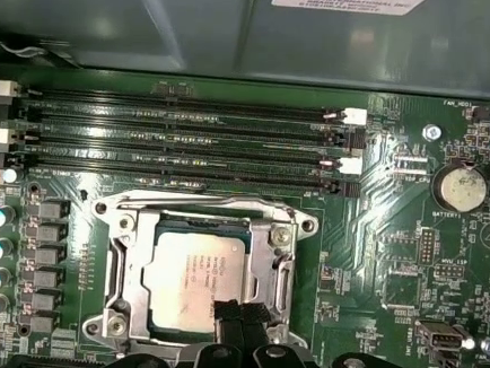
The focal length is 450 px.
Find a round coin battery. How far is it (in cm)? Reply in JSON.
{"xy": [464, 189], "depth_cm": 19.5}
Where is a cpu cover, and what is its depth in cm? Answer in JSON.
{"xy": [129, 261], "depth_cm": 19.8}
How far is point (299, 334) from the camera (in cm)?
20.2
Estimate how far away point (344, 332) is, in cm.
20.2
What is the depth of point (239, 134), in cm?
20.0
